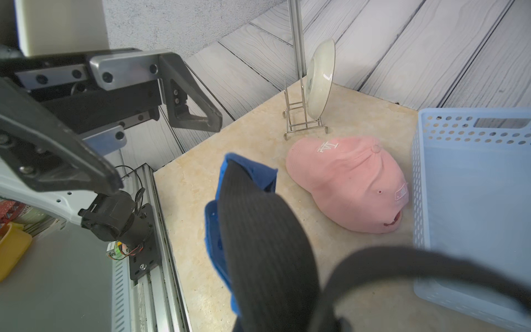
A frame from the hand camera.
How wide does the pink cap measure, in centimetres? Don't guess: give "can't see it" if it isn't shown. 19.1 centimeters
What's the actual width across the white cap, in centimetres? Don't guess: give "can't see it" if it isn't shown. can't see it
